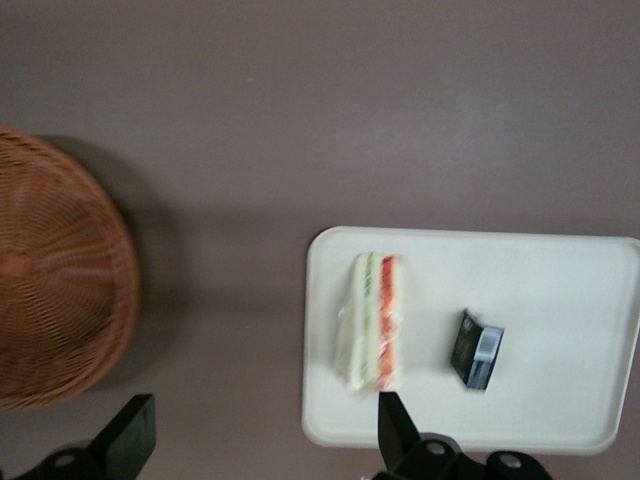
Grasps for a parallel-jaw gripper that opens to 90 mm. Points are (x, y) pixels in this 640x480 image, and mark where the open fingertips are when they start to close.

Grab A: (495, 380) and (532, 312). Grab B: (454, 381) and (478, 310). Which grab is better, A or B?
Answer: B

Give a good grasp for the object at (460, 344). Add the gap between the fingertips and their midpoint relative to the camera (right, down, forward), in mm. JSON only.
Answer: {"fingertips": [[444, 342], [501, 355]], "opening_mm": 66, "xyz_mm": [166, 114, 426]}

